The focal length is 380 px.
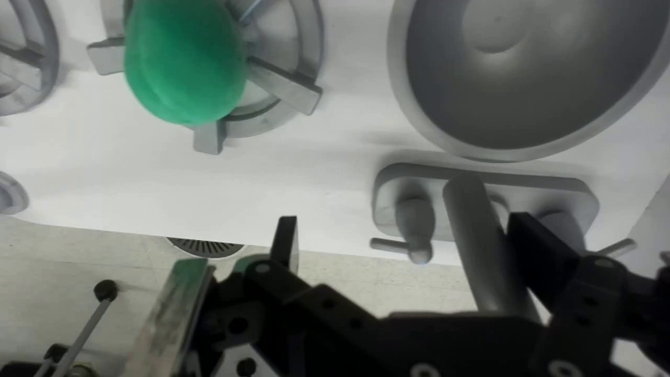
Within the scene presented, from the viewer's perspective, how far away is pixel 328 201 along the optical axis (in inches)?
11.55

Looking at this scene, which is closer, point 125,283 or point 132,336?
point 125,283

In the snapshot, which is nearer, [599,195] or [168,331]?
[168,331]

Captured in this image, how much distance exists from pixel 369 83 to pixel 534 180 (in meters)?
0.13

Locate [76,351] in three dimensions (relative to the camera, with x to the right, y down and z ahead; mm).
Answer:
(-712, 443, 1054)

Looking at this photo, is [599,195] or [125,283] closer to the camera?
[599,195]

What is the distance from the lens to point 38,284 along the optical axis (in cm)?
118.0

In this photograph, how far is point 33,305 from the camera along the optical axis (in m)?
1.25

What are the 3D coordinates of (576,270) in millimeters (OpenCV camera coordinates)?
(71, 24, 113)

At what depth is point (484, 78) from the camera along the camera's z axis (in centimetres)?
24.0

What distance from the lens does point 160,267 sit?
1085mm

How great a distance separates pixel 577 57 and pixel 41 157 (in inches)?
14.83

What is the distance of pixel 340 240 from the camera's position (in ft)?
1.03

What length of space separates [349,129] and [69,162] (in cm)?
21.6

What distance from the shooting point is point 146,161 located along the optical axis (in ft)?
0.94

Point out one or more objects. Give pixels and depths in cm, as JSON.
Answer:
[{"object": "side handle", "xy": [415, 220], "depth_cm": 24.8}]

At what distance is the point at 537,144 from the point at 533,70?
45 mm

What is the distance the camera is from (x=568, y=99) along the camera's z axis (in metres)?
0.23
